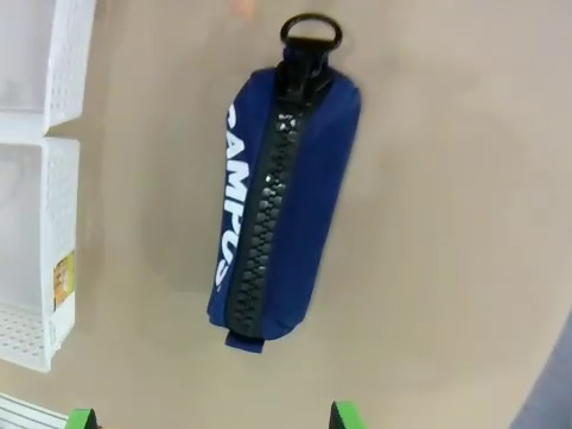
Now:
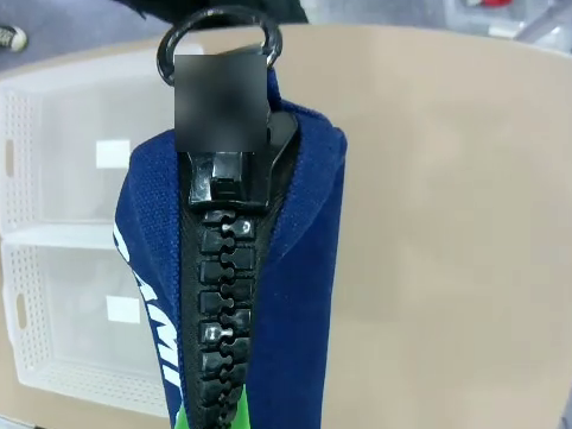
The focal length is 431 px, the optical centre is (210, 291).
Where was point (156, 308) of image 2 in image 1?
moved
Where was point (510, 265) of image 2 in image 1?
[484, 220]
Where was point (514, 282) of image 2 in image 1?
[485, 243]
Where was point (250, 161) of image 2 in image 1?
moved
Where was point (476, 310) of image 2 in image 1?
[428, 271]
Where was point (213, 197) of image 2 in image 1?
moved
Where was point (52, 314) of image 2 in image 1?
out of view
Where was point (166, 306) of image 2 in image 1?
on the gripper
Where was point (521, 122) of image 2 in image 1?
[526, 40]
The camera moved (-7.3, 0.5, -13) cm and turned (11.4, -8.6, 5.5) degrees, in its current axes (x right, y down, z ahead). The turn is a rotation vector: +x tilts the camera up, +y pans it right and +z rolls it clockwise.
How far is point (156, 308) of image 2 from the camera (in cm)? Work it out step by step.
Match in image 1: it moved, so can't triangulate
Depth ≈ 12.0 cm
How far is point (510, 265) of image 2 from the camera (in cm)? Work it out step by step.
Match in image 1: (484, 220)
Lens distortion: too large to triangulate
Depth ≈ 41.3 cm
